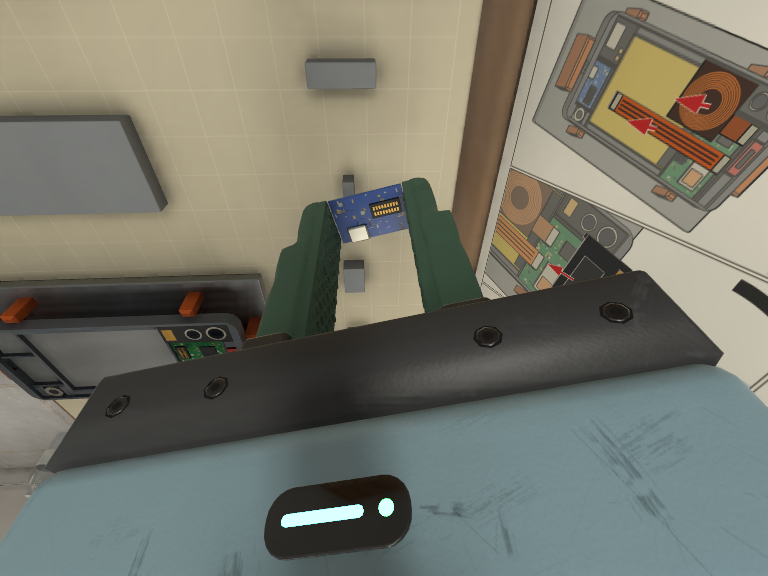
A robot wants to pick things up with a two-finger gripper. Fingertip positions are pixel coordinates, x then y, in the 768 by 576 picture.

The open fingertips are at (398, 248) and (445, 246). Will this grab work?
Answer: No

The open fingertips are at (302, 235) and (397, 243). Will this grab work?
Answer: No

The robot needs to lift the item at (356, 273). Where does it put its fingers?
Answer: [[327, 273], [380, 271]]

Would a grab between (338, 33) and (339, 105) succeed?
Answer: Yes

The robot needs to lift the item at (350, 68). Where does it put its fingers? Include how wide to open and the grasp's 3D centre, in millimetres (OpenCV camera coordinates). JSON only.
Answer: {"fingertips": [[338, 24], [343, 112]], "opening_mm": 33, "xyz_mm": [-19, -96, 157]}

